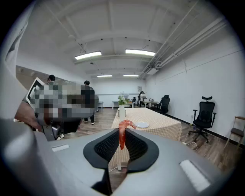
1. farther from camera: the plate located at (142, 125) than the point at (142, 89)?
No.
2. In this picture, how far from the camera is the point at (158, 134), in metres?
0.474 metres.
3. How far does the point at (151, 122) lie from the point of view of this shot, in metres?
0.631 metres.
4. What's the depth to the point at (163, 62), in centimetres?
222.3 centimetres.
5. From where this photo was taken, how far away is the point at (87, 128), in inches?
66.6 inches.
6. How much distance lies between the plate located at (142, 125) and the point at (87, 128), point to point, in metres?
1.980 metres.
